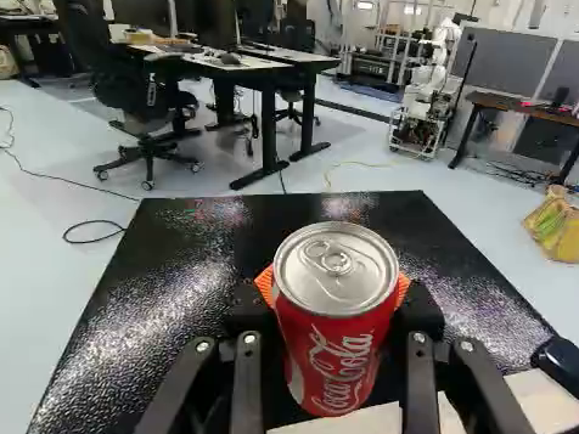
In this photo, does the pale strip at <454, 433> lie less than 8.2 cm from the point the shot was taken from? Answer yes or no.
No

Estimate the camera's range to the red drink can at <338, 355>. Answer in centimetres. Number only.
13.0

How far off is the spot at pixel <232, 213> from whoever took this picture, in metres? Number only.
0.451

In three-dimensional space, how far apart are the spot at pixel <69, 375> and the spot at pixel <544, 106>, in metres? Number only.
3.282

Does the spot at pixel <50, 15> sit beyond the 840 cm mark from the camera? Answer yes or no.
No

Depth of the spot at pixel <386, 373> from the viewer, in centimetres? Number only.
24.8

